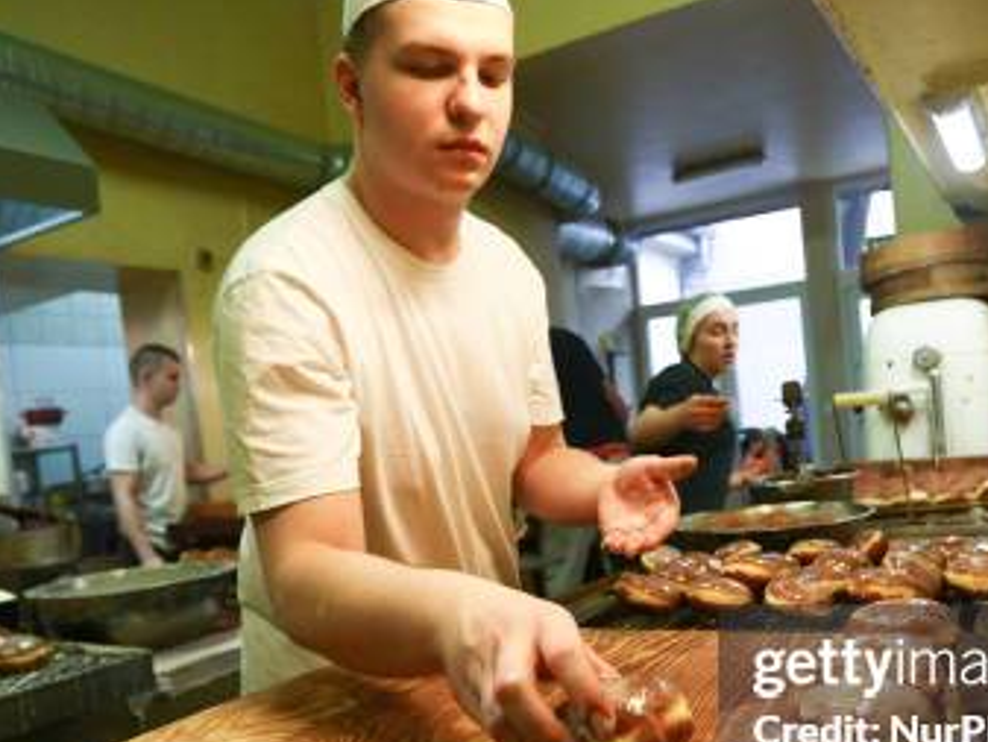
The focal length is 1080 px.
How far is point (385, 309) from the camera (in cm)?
123.8
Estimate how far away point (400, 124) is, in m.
1.149
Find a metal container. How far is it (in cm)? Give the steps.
Pixel: (139, 605)
Edges: (33, 611), (233, 599)
Apparent size = sqrt((233 - 33)**2 + (611 - 599)**2) = 200 px
Actual size ~ 41.3 cm
Distance = focal length * actual size / apparent size = 1080 * 41.3 / 200 = 223.0 cm
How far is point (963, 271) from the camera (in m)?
2.903
